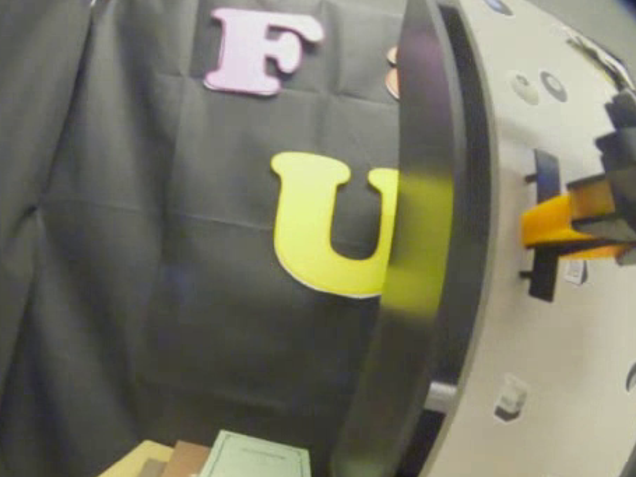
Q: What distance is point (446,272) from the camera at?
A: ~47.8 centimetres
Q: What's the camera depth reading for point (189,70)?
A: ~104.4 centimetres
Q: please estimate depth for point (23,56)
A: ~80.2 centimetres
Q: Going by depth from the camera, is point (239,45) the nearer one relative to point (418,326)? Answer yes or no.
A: no
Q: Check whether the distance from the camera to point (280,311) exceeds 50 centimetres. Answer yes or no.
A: yes
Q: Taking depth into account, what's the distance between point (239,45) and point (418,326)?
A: ~92.6 centimetres
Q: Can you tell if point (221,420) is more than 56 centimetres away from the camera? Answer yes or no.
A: yes
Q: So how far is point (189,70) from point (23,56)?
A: ~40.6 centimetres
